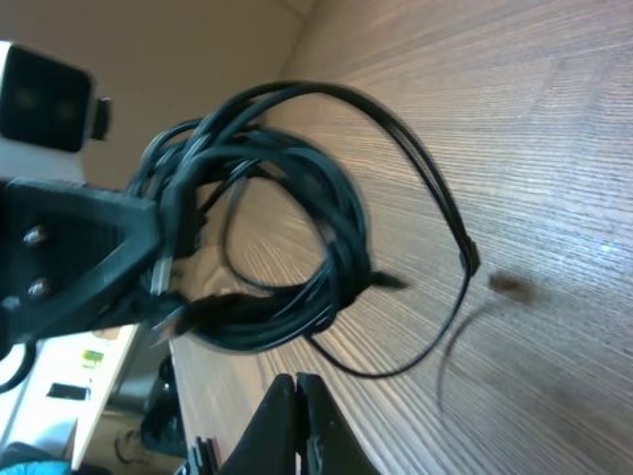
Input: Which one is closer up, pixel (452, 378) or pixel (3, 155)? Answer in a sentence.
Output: Pixel (3, 155) is in front.
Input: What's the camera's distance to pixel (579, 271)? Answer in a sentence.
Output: Pixel (579, 271) sits about 21 cm away.
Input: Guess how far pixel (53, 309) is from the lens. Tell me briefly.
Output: 16 cm or so.
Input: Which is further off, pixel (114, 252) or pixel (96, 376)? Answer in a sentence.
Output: That would be pixel (96, 376).
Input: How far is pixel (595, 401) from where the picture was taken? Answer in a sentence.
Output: The camera is 19 cm from pixel (595, 401).
